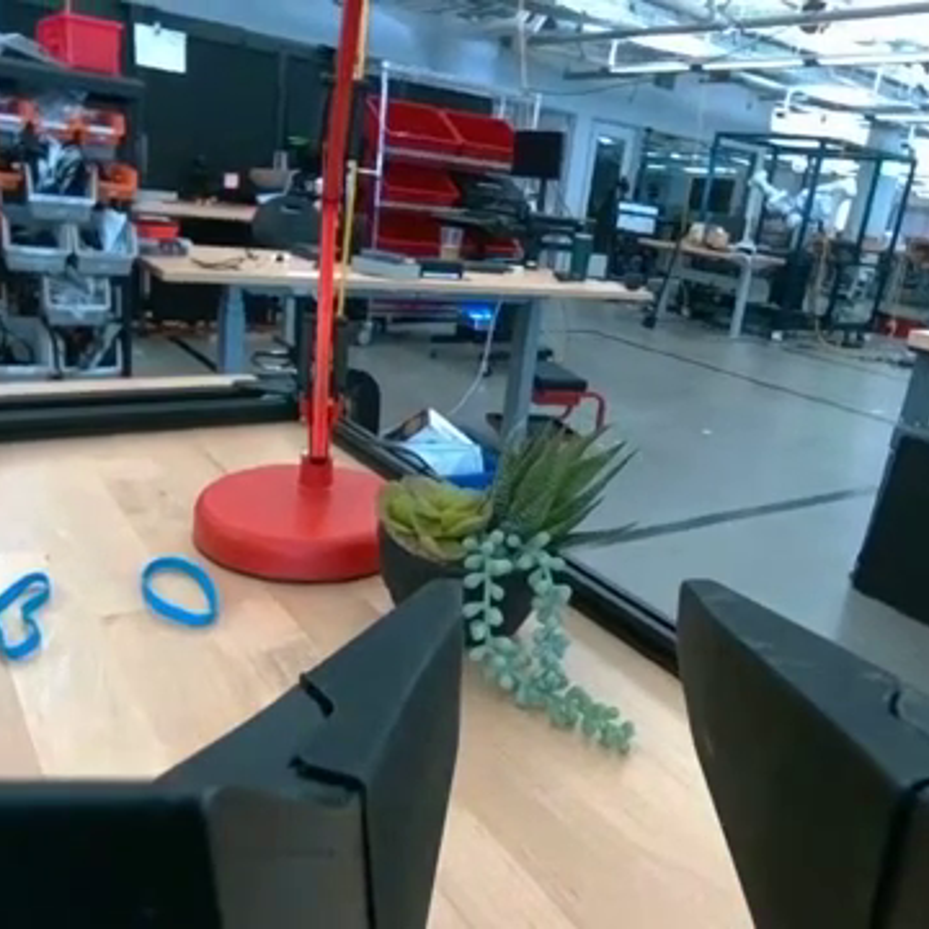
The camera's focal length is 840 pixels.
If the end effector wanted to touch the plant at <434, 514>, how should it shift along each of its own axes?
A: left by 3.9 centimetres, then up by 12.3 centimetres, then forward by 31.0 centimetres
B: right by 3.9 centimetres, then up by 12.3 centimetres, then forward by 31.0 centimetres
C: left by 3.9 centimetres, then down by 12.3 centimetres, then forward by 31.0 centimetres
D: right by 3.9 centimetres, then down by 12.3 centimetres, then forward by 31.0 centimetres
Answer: C: left by 3.9 centimetres, then down by 12.3 centimetres, then forward by 31.0 centimetres
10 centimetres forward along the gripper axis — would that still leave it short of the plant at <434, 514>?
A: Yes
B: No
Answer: A: Yes
